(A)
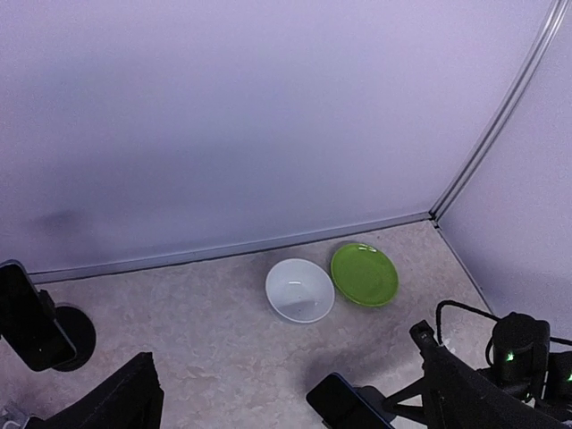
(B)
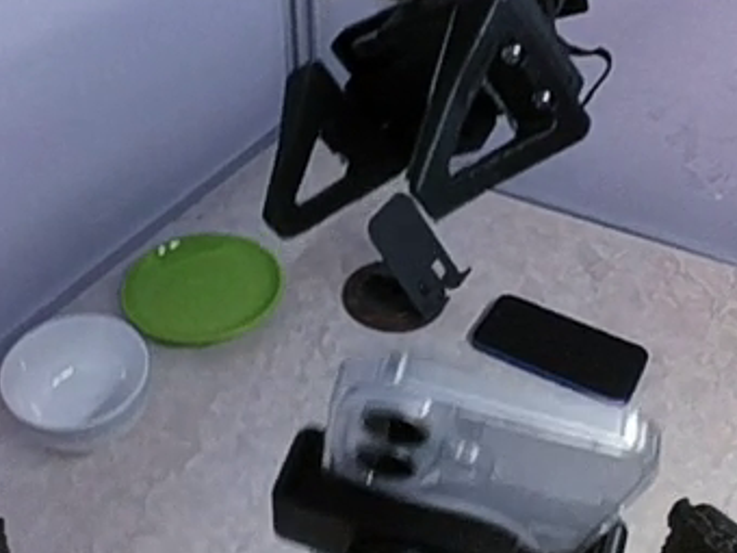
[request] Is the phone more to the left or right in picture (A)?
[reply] left
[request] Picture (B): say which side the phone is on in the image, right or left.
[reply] right
